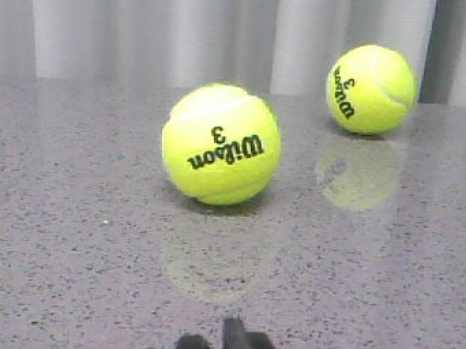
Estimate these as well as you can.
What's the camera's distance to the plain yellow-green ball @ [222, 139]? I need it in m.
0.350
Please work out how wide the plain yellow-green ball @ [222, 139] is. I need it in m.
0.064
